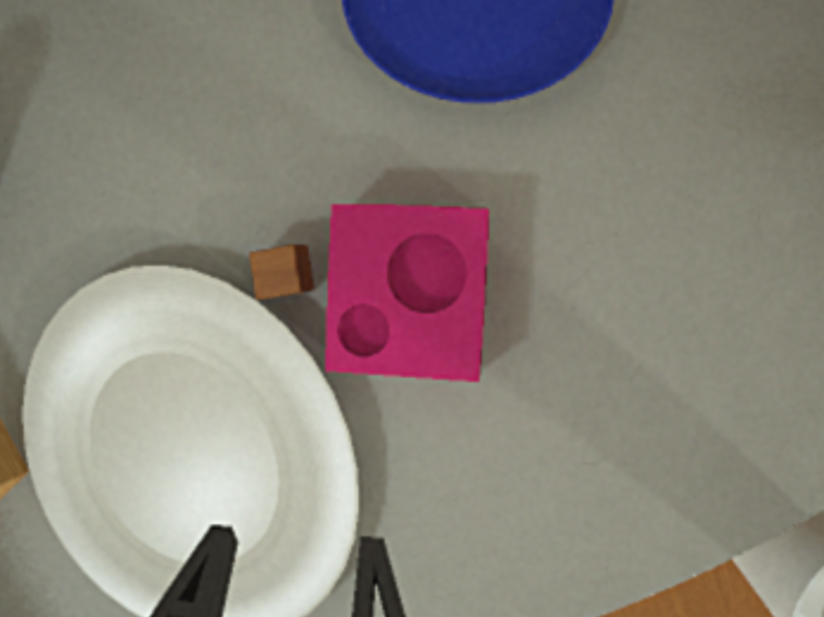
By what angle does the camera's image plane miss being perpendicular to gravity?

9 deg

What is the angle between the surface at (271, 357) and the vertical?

74 deg

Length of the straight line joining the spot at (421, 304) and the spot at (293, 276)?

7 cm

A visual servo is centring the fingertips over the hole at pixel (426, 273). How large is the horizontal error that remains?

5 cm

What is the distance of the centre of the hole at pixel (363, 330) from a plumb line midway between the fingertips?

4 cm

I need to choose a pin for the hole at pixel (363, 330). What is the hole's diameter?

3 cm

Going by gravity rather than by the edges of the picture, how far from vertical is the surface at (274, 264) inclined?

90 deg

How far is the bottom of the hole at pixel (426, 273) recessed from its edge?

1 cm

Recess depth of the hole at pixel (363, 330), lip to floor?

1 cm

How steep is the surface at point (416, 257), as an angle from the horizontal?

1 deg

